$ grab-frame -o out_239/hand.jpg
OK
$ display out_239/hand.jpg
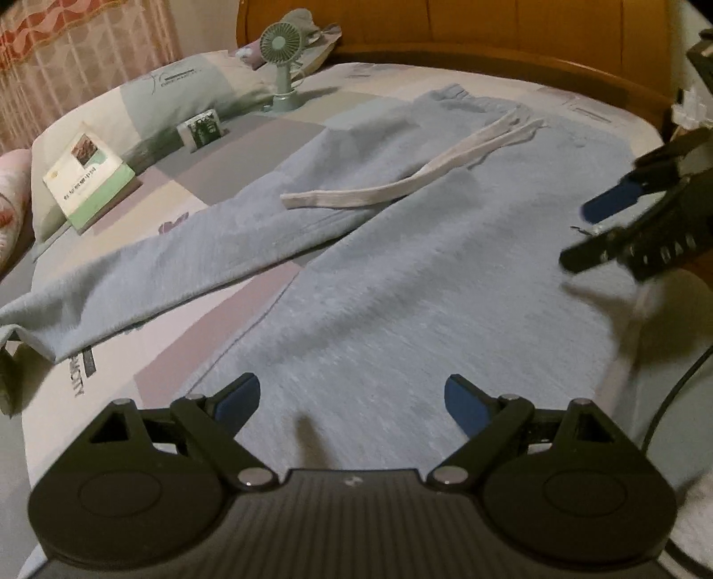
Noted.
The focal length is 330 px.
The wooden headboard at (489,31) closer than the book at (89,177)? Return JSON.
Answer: {"value": false}
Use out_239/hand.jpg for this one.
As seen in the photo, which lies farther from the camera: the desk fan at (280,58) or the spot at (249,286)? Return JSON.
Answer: {"value": "desk fan at (280,58)"}
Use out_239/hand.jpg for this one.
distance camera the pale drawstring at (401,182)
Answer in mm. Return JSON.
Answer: {"value_mm": 272}
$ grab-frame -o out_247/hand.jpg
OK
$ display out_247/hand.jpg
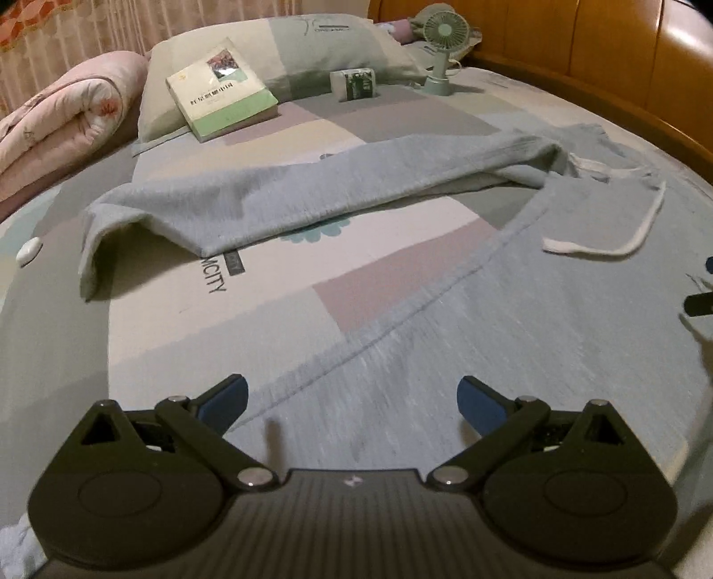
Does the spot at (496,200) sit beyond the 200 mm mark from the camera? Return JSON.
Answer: {"value": true}
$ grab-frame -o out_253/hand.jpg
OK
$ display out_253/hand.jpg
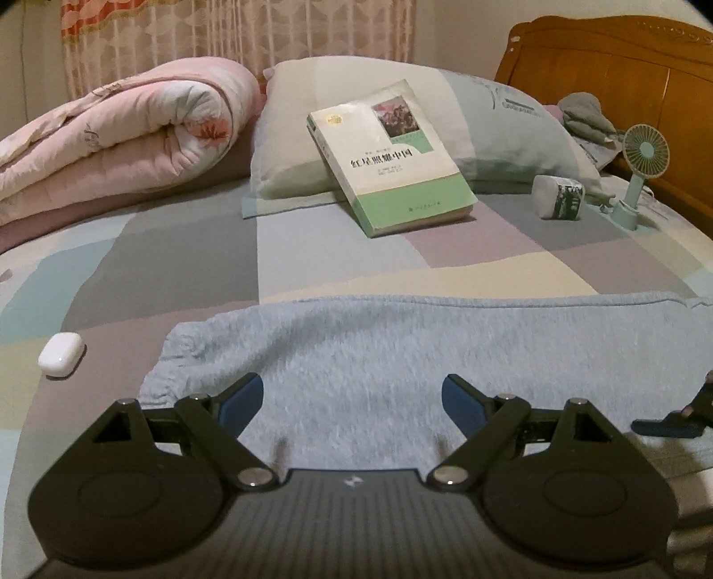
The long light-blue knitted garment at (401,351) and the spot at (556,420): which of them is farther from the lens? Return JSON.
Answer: {"value": "long light-blue knitted garment at (401,351)"}
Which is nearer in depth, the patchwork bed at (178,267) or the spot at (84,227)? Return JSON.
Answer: {"value": "patchwork bed at (178,267)"}
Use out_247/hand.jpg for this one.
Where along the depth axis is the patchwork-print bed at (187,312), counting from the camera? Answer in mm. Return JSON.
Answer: {"value_mm": 237}
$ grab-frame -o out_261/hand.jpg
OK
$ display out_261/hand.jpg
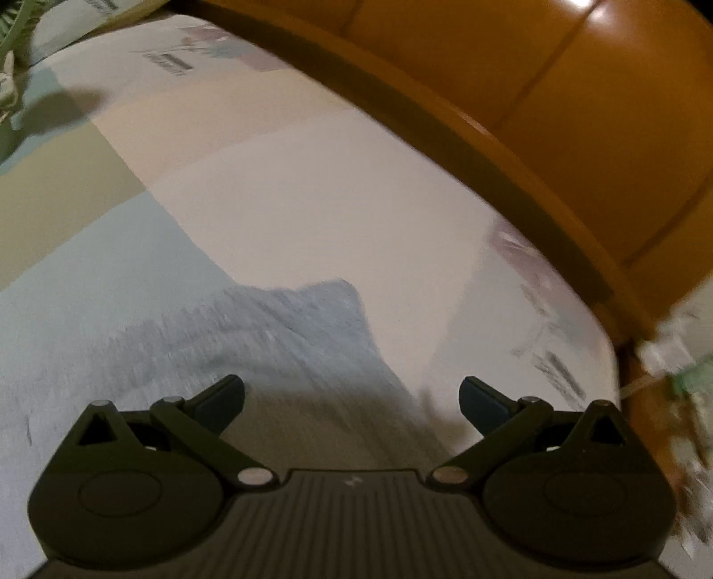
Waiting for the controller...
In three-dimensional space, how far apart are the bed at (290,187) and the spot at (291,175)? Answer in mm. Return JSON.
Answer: {"value_mm": 17}
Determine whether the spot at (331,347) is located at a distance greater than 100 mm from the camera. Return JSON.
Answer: {"value": true}
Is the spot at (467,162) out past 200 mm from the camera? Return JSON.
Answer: {"value": true}
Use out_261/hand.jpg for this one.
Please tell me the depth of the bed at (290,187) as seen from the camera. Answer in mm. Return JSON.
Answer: {"value_mm": 262}
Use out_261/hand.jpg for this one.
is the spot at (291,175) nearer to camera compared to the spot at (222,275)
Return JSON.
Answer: {"value": false}
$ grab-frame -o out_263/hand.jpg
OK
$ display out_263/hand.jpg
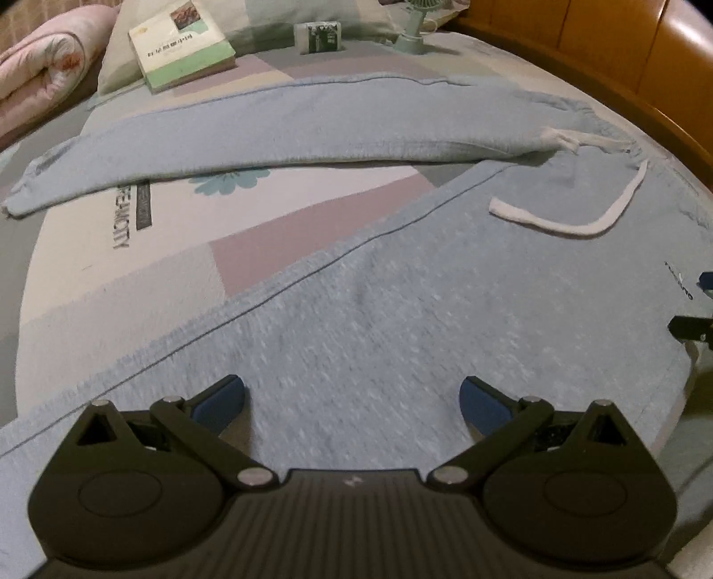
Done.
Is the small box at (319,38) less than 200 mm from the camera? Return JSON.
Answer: {"value": false}
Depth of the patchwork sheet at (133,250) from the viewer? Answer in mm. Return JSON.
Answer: {"value_mm": 201}
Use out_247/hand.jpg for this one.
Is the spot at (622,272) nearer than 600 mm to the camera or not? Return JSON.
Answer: {"value": true}
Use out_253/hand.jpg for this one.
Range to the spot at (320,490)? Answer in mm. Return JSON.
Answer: {"value_mm": 54}
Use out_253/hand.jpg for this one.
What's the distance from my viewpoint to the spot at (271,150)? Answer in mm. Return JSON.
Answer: {"value_mm": 482}
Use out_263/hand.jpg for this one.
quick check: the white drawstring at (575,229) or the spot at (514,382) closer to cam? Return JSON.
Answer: {"value": "spot at (514,382)"}
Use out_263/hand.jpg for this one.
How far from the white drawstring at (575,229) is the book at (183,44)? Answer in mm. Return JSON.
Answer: {"value_mm": 679}
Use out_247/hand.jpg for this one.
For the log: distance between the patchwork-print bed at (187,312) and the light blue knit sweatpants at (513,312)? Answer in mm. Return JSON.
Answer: {"value_mm": 240}
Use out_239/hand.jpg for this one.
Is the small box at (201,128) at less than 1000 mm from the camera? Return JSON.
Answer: {"value": true}
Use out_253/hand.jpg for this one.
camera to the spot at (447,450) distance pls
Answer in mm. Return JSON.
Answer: {"value_mm": 178}
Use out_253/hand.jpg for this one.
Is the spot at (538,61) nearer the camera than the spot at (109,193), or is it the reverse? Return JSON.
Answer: {"value": "spot at (109,193)"}
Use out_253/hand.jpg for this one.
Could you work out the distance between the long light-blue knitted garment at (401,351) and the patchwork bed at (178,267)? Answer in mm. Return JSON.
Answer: {"value_mm": 272}
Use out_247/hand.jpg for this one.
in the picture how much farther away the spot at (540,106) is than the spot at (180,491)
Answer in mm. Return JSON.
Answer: {"value_mm": 532}
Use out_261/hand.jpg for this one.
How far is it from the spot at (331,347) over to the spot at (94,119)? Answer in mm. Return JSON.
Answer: {"value_mm": 305}
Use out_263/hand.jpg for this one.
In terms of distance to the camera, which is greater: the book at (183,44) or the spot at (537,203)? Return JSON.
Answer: {"value": "book at (183,44)"}
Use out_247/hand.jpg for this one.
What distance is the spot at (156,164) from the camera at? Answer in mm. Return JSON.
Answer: {"value_mm": 472}
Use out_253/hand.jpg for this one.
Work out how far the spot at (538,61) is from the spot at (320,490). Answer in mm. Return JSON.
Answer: {"value_mm": 1606}
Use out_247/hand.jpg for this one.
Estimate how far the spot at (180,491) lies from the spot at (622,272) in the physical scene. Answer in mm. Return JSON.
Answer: {"value_mm": 337}
